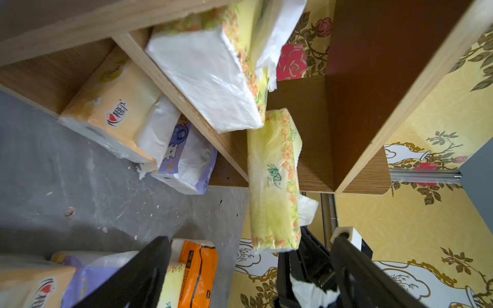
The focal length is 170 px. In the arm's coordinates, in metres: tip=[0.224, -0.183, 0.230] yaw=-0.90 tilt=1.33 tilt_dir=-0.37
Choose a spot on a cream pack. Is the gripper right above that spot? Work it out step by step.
Cream pack: at (114, 117)
Spot straight below the gripper: (11, 212)
Offset right in the image ≈ 0.039 m
Offset up in the image ≈ 0.086 m
Image right, in the arm's axes = (cos(yaw), sin(yaw)) = (cos(-0.90), sin(-0.90)) = (0.622, -0.783)
Image up, in the arm's axes = (-sin(yaw), cos(yaw)) = (0.783, 0.622)
Move = offset right × image right + offset up × image up = 0.039 × (0.622, -0.783) + 0.086 × (0.783, 0.622) = (0.092, 0.023) m
New position = tip + move = (0.224, -0.183) + (0.092, 0.023) = (0.316, -0.160) m
Distance to move = √(0.092² + 0.023²) = 0.095 m
Lined up (within 0.02 m)? 0.095 ≥ 0.02, so no
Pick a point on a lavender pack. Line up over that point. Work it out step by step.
Lavender pack: at (186, 157)
Spot straight below the gripper: (11, 212)
Offset right in the image ≈ 0.132 m
Offset up in the image ≈ 0.046 m
Image right, in the arm's axes = (cos(yaw), sin(yaw)) = (cos(-0.90), sin(-0.90)) = (0.622, -0.783)
Image up, in the arm's axes = (-sin(yaw), cos(yaw)) = (0.783, 0.622)
Move = offset right × image right + offset up × image up = 0.132 × (0.622, -0.783) + 0.046 × (0.783, 0.622) = (0.118, -0.075) m
New position = tip + move = (0.224, -0.183) + (0.118, -0.075) = (0.342, -0.258) m
Distance to move = √(0.118² + (-0.075)²) = 0.140 m
Lined up before moving (within 0.02 m)? 0.140 ≥ 0.02, so no
